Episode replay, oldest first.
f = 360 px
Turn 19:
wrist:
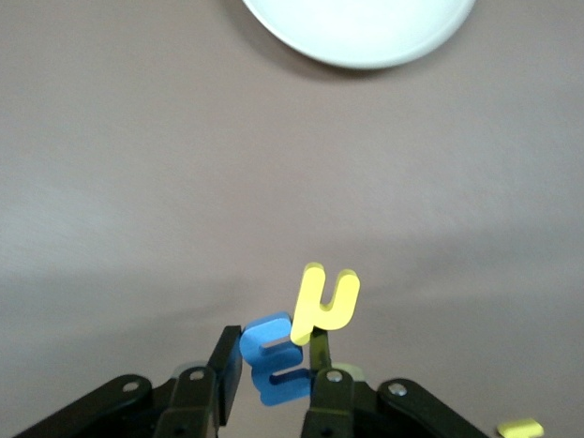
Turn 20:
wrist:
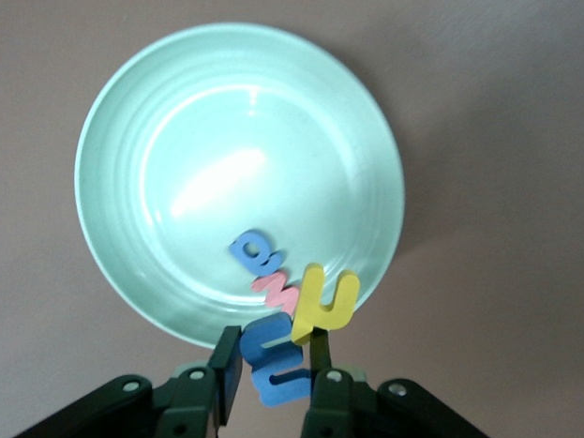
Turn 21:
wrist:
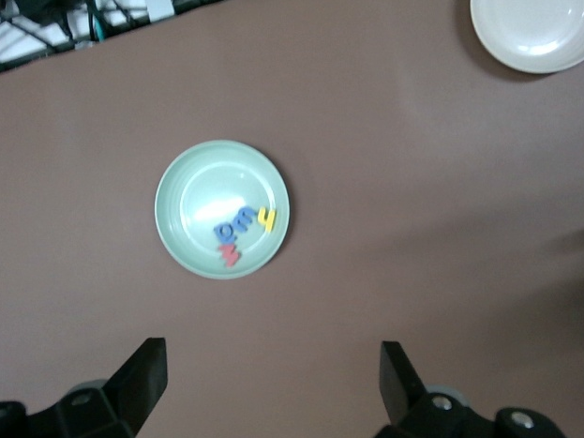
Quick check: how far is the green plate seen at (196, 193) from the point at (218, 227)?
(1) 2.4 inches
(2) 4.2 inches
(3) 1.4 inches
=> 1
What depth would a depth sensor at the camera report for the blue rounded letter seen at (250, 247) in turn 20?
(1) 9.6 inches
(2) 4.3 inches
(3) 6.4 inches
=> 1
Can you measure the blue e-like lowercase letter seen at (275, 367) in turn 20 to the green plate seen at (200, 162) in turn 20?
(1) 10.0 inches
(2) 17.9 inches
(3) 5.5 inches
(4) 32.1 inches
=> 3
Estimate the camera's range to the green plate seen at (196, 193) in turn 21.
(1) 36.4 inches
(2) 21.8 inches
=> 2
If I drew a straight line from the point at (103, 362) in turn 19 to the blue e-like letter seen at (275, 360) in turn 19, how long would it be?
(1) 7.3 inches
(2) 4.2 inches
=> 1
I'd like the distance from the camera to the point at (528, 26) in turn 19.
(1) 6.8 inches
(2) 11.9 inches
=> 2
